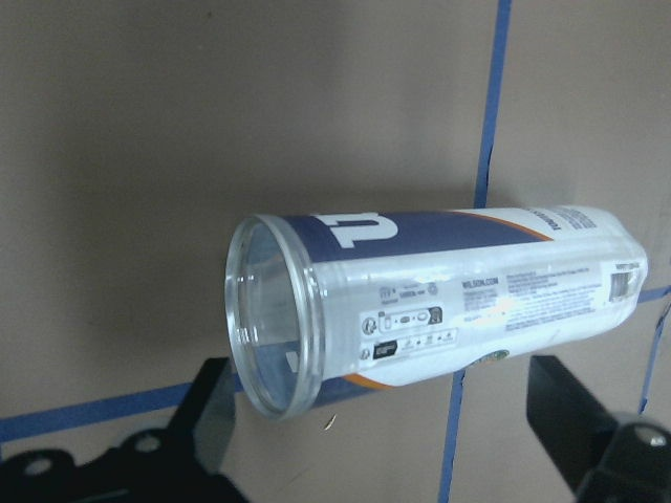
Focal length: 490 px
Query: I'd like the distance from the camera to the spot at pixel 388,128. I need it in centimeters.
Result: 24.0cm
Query: How far into the scene is the spot at pixel 589,465, counting from the camera? I need it in centimeters.
Result: 10.5cm
Query: If I'm looking through this camera, how far away is the spot at pixel 628,374? I need it in centimeters.
Result: 42.1cm
Query: How far apart, point to point, are the spot at pixel 8,413 and the spot at pixel 133,40? I need it in centimeters.
Result: 14.5cm
Query: Can you estimate how far the spot at pixel 589,465 is from the spot at pixel 628,374? I need it in centimeters.
Result: 37.5cm
Query: The spot at pixel 388,128 from the spot at pixel 431,283, distance? I need it in centimeters.
Result: 9.5cm
Query: distance camera the spot at pixel 8,413
I need it in centimeters.
Result: 18.1cm
